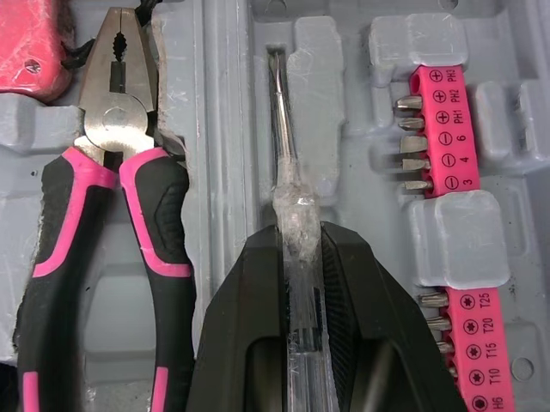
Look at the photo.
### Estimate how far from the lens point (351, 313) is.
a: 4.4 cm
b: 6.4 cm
b

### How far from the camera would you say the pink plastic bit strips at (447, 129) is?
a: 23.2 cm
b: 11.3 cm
b

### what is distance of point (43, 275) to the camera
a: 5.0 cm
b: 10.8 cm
b

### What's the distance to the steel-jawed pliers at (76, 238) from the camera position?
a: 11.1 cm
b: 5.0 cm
a

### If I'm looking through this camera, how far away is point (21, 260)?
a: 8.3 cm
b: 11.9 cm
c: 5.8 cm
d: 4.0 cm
b

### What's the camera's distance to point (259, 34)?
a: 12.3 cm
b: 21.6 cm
a

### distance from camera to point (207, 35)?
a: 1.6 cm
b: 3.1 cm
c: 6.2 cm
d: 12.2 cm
d

